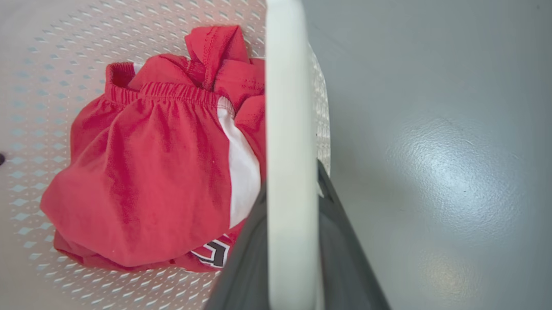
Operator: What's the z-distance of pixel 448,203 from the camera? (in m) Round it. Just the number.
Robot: 0.19
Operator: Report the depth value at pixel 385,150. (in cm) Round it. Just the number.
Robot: 20
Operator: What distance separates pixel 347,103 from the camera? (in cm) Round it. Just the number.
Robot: 21
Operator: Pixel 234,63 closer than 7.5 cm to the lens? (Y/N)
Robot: N
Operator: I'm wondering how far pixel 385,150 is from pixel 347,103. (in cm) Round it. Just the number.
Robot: 5
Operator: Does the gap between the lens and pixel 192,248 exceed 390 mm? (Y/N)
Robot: N
